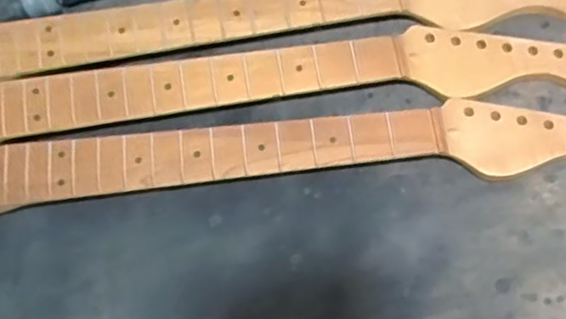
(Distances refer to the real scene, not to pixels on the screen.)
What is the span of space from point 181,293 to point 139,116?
0.16 meters

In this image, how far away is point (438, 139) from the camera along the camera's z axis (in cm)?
53.6

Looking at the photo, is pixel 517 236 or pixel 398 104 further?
pixel 398 104

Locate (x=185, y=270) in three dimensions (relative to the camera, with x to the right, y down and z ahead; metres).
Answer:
(-0.080, 0.094, 0.532)

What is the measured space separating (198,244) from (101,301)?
0.297ft

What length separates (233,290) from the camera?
20.66 inches

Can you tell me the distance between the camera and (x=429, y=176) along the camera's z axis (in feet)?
1.81

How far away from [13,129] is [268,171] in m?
0.22

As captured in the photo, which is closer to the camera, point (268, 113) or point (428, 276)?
point (428, 276)

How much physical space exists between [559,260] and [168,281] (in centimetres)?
33.5

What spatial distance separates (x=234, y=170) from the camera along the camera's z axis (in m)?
0.54

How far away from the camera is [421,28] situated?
23.08 inches

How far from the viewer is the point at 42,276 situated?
1.781 feet

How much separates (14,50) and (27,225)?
0.518 feet

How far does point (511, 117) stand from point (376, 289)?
20.0 cm

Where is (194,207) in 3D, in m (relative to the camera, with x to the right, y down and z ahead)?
(-0.075, 0.042, 0.552)

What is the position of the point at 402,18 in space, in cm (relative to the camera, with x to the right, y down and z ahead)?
(11.3, -13.2, 59.2)

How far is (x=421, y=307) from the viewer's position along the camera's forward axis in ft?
1.67

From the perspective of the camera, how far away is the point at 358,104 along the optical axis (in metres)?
0.58

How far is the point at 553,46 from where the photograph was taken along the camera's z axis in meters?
0.57
